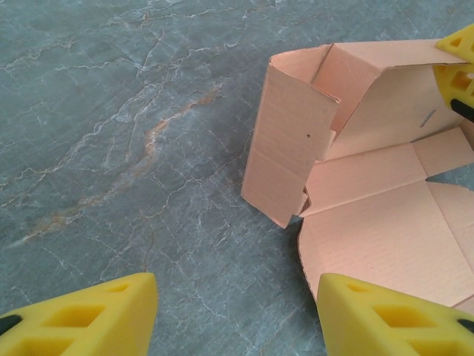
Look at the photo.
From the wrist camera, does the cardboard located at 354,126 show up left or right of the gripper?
Right.
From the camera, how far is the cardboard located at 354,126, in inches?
Approximately 8.5 inches.
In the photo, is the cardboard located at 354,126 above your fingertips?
Yes.
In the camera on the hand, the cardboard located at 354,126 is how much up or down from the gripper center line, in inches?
0.5 inches up.
